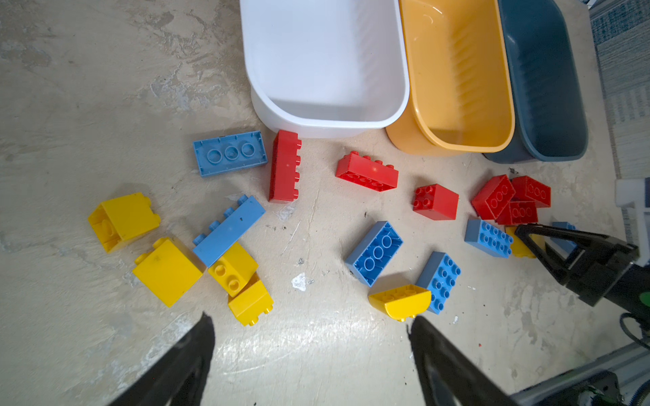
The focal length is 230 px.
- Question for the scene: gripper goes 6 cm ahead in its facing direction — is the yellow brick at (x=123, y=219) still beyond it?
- Yep
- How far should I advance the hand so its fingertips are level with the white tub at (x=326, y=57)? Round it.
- Close to 25 cm.
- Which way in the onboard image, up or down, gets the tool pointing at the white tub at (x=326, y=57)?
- In the picture, up.
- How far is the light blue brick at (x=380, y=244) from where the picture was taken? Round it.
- Approximately 25 cm.
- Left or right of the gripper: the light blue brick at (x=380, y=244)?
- Should be right.
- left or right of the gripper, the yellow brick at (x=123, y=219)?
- Left, that's it.
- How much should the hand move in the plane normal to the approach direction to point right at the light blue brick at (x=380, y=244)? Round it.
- Move 7 cm to the right and 7 cm down.
